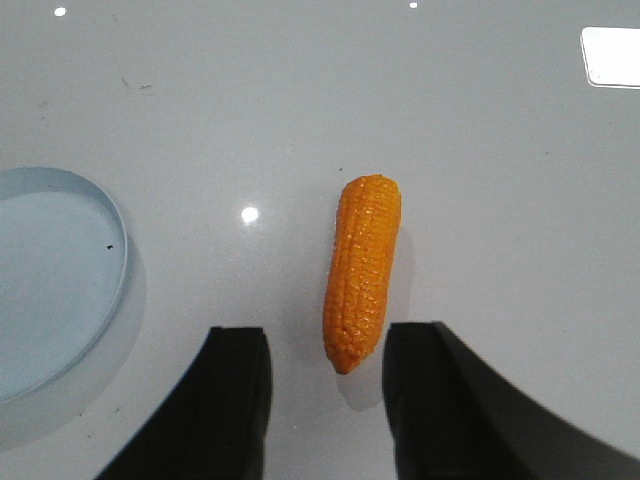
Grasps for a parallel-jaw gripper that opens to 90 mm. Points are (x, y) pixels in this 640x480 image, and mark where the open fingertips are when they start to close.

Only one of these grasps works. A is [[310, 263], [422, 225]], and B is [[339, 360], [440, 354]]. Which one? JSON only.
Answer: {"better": "A", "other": "finger_hits_object"}

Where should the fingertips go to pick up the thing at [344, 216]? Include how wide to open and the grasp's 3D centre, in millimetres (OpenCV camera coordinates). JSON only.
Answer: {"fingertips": [[315, 270], [407, 281]], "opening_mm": 63, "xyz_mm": [30, 32, 336]}

